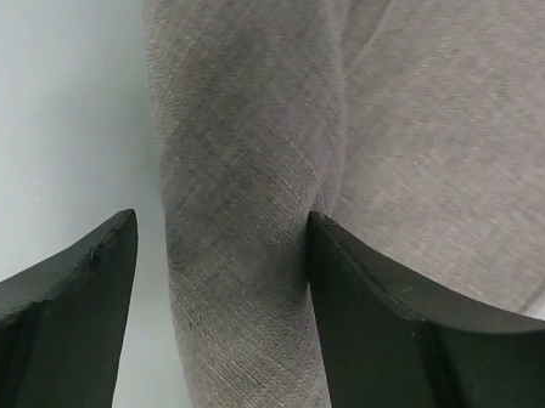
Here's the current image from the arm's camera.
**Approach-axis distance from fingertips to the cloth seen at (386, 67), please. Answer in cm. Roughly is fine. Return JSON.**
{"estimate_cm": 5}

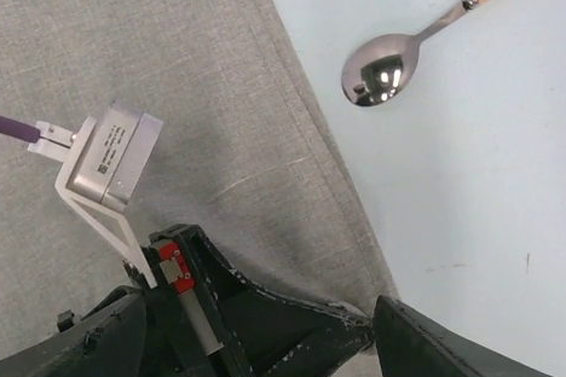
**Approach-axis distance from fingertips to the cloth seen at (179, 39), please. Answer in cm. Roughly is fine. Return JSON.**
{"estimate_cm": 23}

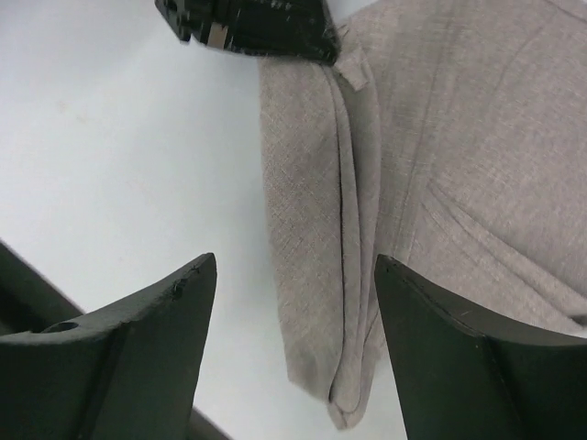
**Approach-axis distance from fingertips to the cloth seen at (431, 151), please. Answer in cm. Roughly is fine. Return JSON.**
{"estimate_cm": 9}

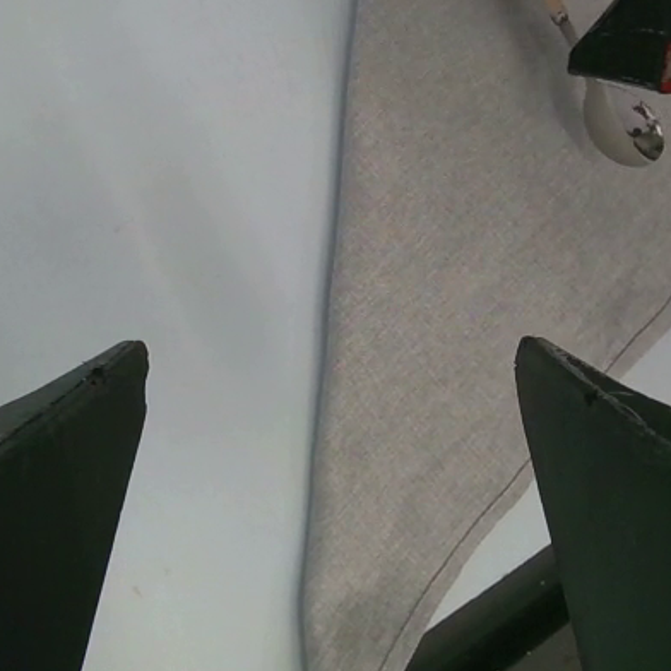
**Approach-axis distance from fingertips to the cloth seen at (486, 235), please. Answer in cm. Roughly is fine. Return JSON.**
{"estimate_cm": 16}

